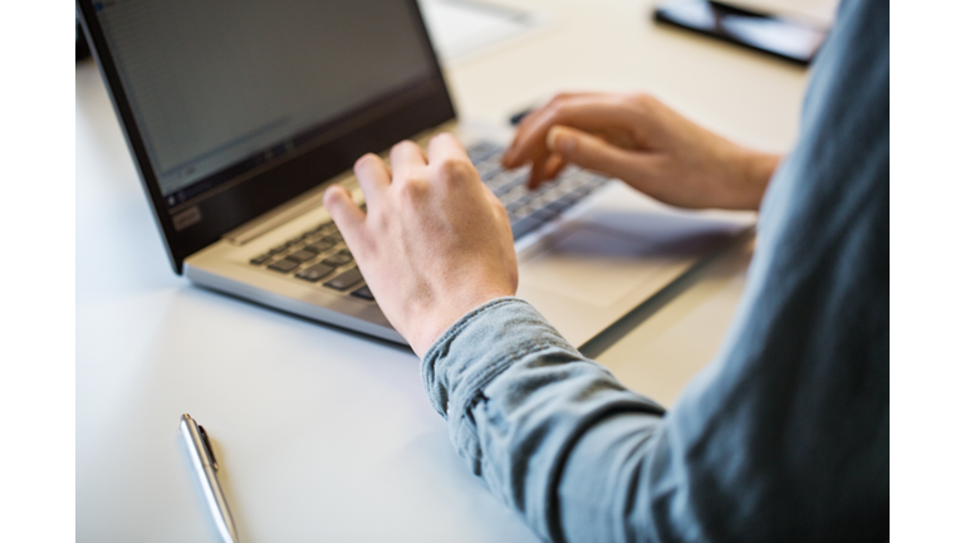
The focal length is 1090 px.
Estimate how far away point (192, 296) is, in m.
0.714
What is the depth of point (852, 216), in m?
0.447
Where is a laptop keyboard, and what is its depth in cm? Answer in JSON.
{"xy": [507, 185], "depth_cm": 81.1}
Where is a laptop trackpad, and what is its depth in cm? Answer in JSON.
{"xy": [591, 267], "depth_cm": 72.1}
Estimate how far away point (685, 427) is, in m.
0.475
